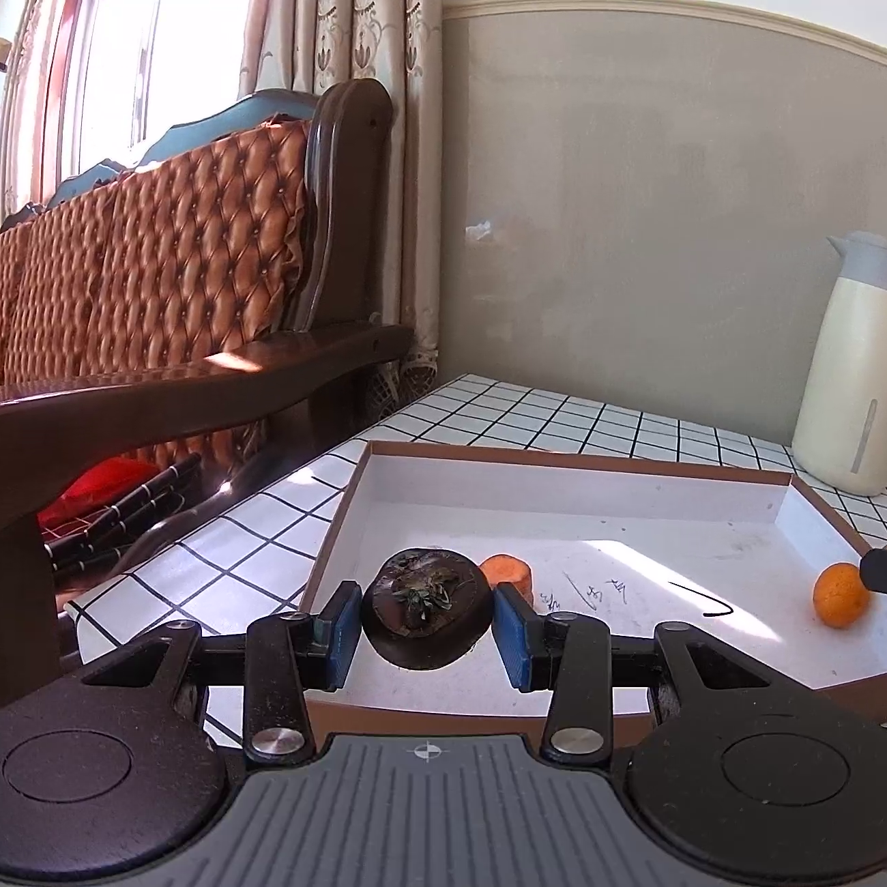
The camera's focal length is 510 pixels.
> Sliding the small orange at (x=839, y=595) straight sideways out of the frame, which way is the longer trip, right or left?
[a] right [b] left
b
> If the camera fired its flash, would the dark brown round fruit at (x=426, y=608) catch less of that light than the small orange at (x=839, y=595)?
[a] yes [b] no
b
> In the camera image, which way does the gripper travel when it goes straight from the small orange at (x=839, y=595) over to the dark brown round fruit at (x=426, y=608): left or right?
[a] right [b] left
b
